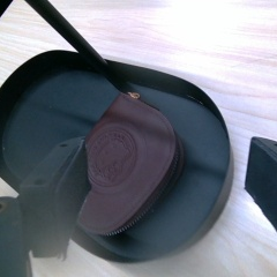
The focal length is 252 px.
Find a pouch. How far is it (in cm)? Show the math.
Pixel: (132, 165)
Edges: (79, 219), (164, 116)
Span in pixels = √((164 − 79)² + (219 − 116)²) = 134 px
Physical span ≈ 10.3 cm
Depth = focal length × physical span / span in pixels = 252 × 10.3 / 134 = 19.4 cm
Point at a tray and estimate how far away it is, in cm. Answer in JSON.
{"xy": [32, 115], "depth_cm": 30.8}
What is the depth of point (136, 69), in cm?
23.2
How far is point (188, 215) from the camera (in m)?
0.186
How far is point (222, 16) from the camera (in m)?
0.250
